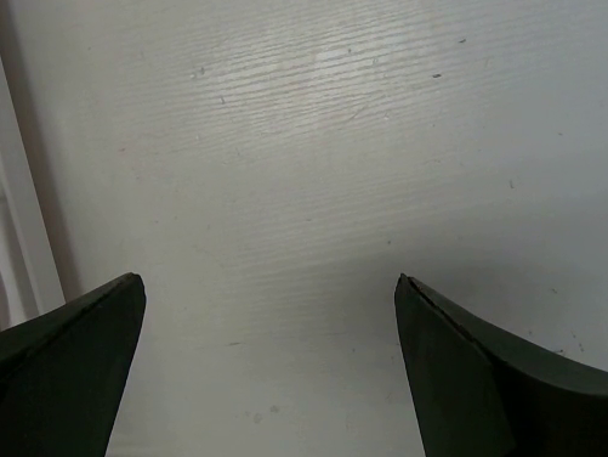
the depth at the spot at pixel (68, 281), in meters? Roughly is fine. 0.34 meters
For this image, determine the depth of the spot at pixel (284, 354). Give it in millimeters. 315 millimeters
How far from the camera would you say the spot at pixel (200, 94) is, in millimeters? 294 millimeters
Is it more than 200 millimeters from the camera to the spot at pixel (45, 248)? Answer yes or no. yes
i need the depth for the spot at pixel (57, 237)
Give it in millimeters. 331 millimeters
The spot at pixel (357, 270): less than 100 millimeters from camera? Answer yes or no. no
